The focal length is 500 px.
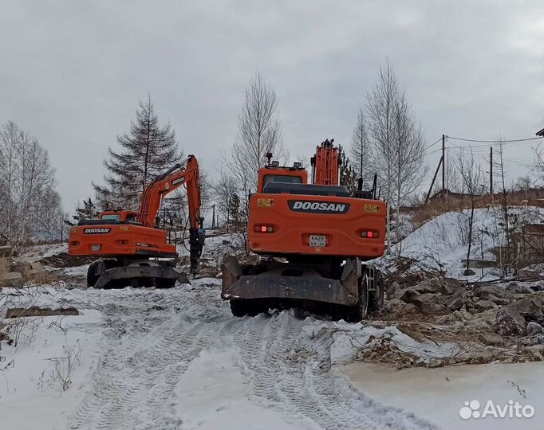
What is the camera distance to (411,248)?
21719mm

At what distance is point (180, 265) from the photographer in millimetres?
26703

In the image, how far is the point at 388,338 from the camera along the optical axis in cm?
549

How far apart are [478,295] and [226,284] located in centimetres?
527

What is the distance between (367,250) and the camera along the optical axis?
7.68 m

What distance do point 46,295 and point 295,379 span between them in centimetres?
657

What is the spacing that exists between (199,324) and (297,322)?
1.50m

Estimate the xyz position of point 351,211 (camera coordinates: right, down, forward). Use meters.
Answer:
(1.21, -0.05, 7.66)

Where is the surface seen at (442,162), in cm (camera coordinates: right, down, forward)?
(1302, -405, 3828)

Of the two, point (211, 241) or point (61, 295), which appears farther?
point (211, 241)

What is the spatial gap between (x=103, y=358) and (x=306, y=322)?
304 centimetres

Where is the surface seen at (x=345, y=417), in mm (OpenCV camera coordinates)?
(538, 1479, 3648)

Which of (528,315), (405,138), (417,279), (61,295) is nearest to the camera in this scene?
(528,315)

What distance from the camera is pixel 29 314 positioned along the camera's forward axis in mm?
7188

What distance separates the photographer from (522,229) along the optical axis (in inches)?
647

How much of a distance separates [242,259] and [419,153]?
34.1 feet

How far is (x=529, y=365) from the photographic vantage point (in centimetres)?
428

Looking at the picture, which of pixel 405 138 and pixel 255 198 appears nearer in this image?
pixel 255 198

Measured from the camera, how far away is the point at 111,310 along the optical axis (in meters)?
8.66

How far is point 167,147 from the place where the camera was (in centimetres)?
3375

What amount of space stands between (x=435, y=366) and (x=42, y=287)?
876 centimetres

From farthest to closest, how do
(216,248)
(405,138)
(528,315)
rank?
(216,248) → (405,138) → (528,315)

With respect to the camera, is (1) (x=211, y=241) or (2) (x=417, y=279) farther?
(1) (x=211, y=241)
